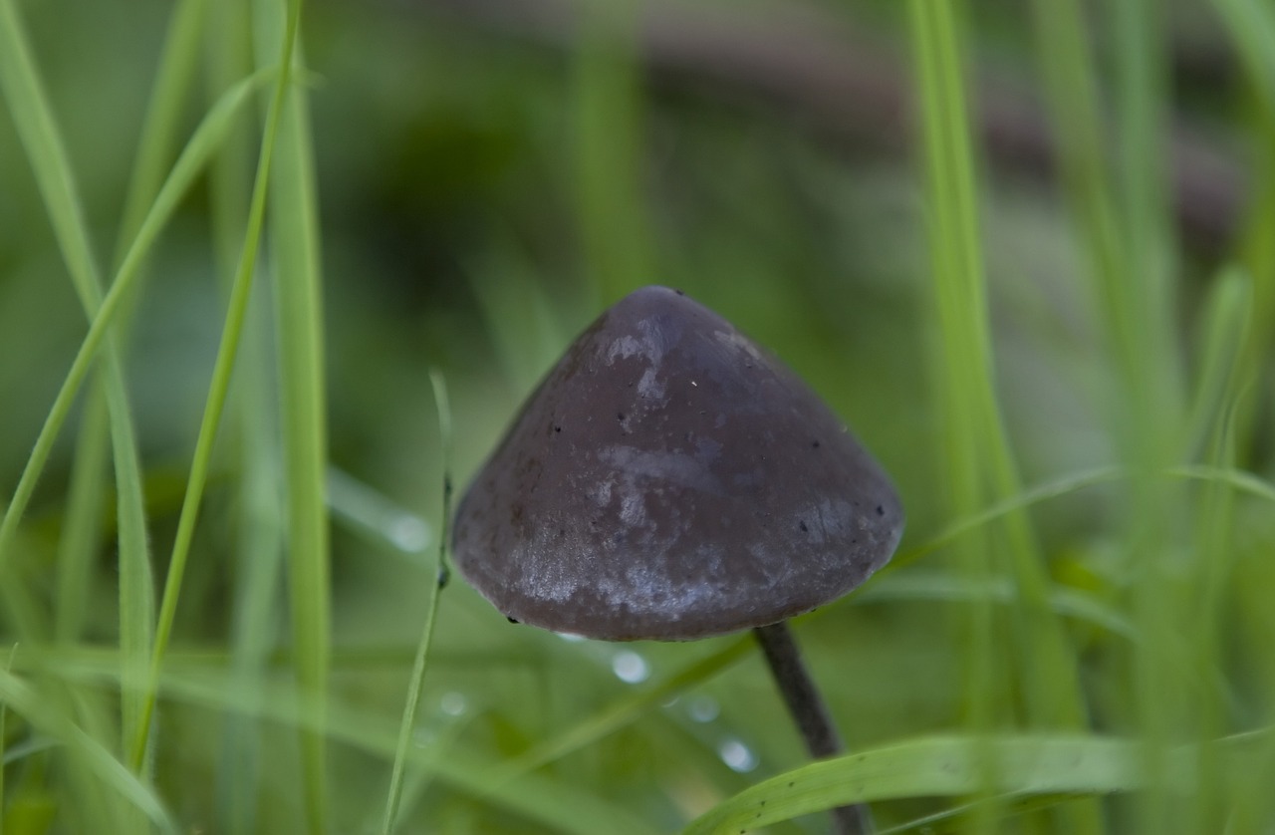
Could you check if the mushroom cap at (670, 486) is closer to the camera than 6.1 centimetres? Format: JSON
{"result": false}
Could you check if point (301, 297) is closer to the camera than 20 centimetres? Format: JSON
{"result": true}
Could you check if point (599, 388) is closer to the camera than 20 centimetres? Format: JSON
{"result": true}
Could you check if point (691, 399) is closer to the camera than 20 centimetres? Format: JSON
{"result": true}
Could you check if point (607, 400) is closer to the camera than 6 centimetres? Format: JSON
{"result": false}
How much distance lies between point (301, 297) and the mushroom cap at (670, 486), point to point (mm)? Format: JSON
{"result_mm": 33}
